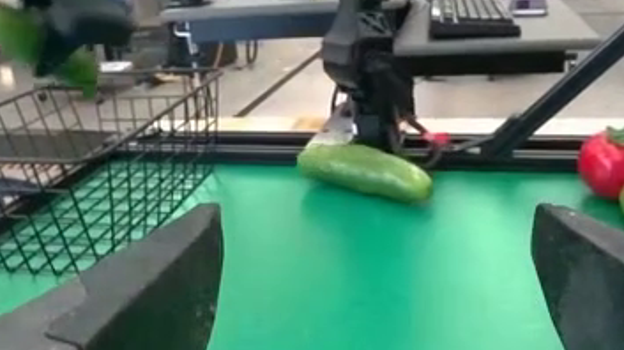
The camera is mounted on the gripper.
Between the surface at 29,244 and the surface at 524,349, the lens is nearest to the surface at 524,349.
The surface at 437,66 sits ninety-seven centimetres from the camera.
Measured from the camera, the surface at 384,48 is sixty-three centimetres away.
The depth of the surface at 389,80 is sixty-four centimetres.
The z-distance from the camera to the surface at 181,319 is nine centimetres.
